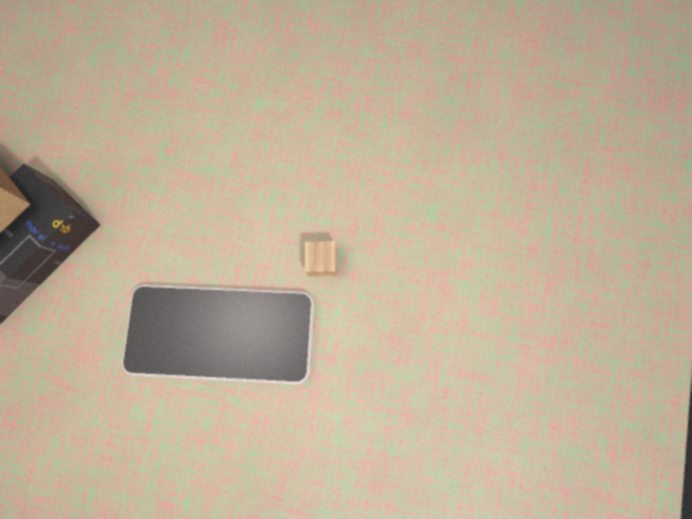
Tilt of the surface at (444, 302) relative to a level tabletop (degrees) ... 0
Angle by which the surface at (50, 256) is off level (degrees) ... 90
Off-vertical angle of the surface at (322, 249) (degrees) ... 90
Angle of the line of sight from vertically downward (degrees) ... 12
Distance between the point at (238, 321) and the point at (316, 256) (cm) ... 9
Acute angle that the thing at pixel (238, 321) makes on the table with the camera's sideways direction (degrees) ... 3
